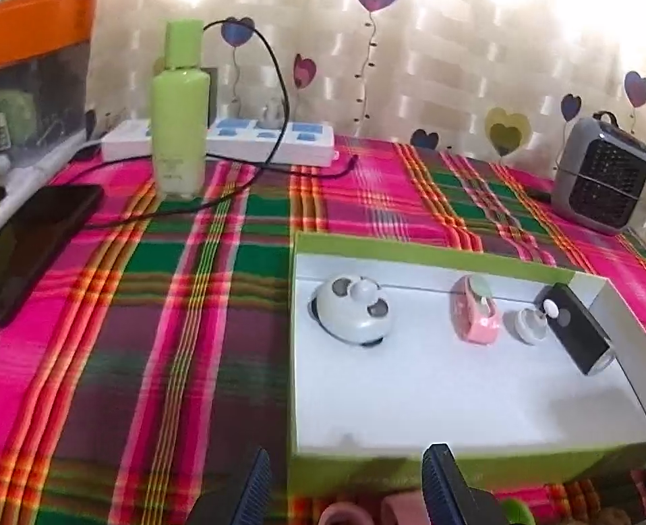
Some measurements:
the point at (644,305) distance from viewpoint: 31.7 cm
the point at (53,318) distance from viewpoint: 21.2 cm
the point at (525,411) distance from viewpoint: 19.7 cm
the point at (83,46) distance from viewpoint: 41.5 cm
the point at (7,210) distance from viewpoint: 32.1 cm
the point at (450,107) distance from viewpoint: 54.0 cm
